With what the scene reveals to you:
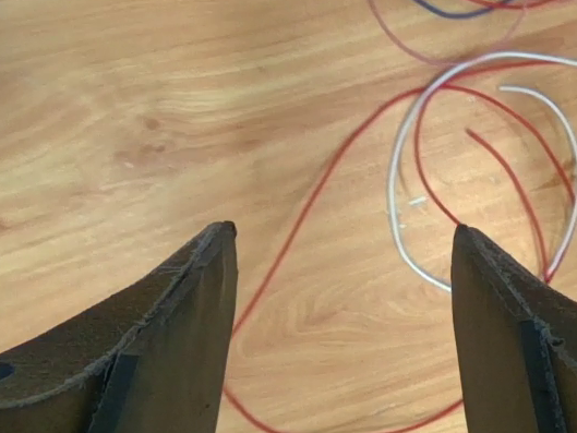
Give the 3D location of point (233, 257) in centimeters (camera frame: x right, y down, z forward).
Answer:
(-1.1, 0.8, 14.4)

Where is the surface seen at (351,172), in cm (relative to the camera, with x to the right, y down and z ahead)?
(3.0, -2.0, 32.6)

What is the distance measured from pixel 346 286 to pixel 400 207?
0.045 meters

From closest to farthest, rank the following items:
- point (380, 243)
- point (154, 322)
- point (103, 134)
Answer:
point (154, 322) < point (103, 134) < point (380, 243)

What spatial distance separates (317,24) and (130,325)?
242 millimetres

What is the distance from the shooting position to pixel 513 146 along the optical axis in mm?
331

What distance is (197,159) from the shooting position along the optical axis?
12.55 inches

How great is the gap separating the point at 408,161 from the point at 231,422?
0.484ft

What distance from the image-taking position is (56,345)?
88 mm

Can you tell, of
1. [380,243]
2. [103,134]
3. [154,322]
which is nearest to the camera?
[154,322]

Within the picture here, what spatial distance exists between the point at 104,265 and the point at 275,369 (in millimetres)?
92

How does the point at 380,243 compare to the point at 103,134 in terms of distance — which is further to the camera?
the point at 380,243

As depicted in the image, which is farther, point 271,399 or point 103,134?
point 271,399

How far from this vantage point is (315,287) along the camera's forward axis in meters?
0.335

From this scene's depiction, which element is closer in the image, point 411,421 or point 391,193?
point 391,193

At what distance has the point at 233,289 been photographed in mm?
146

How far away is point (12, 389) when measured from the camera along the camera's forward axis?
0.226ft

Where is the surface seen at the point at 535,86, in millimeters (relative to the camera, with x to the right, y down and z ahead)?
(118, -62, 326)

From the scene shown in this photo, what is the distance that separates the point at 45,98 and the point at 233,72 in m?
0.081

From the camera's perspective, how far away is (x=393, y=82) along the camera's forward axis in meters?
0.320

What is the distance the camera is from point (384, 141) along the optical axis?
0.325 meters

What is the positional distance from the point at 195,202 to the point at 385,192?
0.285 feet

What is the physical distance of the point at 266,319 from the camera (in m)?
0.336
